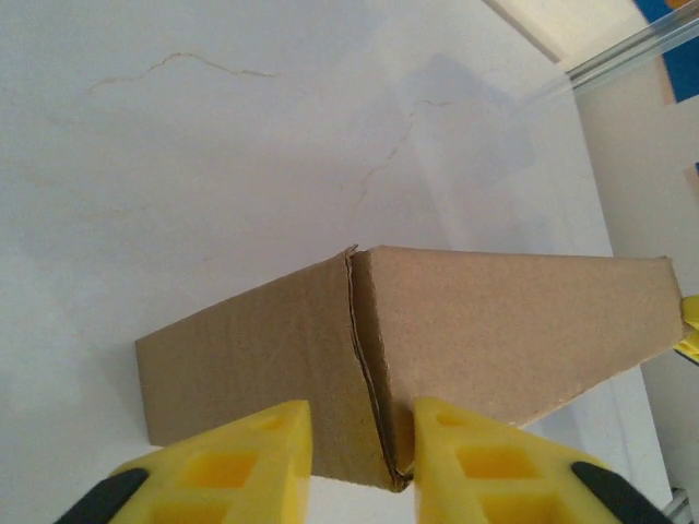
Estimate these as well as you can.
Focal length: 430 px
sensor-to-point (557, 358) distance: 5.6 inches
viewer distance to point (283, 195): 11.2 inches
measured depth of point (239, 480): 2.8 inches
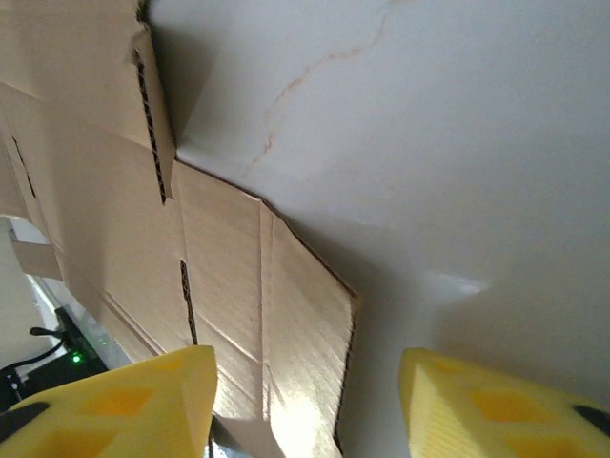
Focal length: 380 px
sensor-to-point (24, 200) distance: 16.6 inches
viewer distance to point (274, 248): 5.0 inches
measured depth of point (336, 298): 4.4 inches
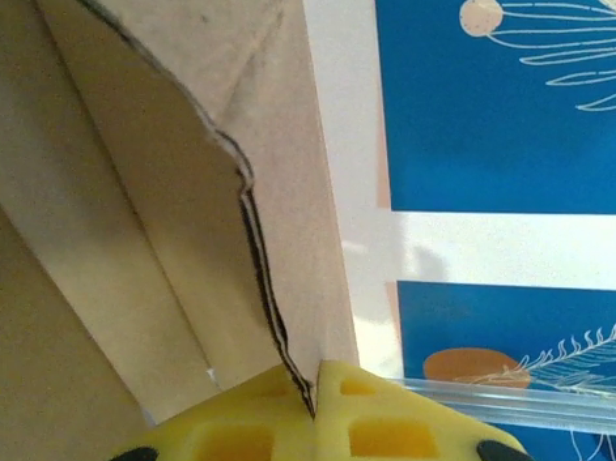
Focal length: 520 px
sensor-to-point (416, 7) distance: 16.8 inches
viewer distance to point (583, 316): 26.3 inches
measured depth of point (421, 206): 23.1 inches
